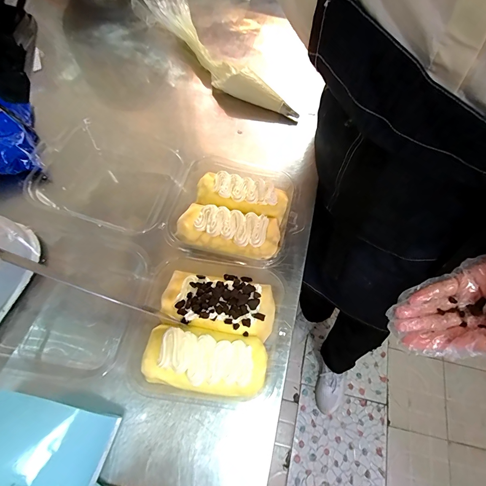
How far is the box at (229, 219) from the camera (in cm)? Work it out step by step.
Endpoints: (174, 196), (303, 228)
Real size: about 16.4 cm
Size in pixels = sqrt((303 - 174)^2 + (228 - 196)^2) = 133 px
Focal length: about 300 px
Distance = focal length * real size / size in pixels = 300 * 16.4 / 133 = 37.0 cm
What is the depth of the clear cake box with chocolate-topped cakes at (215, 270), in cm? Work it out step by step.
Endpoints: (145, 283), (285, 373)
Real size: about 16.9 cm
Size in pixels = sqrt((285 - 145)^2 + (373 - 283)^2) = 166 px
Distance = focal length * real size / size in pixels = 300 * 16.9 / 166 = 30.5 cm
